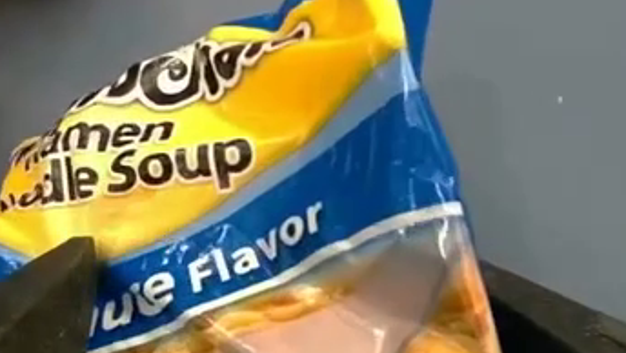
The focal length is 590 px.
Prompt: Give the depth of point (437,290) relative to the camera.
A. 0.08 m
B. 0.05 m
C. 0.04 m
D. 0.13 m
Response: A

Prompt: Find out if point (603,31) is farther than 0.2 m from the camera
A. Yes
B. No
Response: B

Prompt: What distance is point (159,273) from the camera at?
A. 0.17 m
B. 0.10 m
Response: B

Prompt: depth from camera for point (312,177)
A. 0.02 m
B. 0.09 m
C. 0.03 m
D. 0.06 m
Response: B

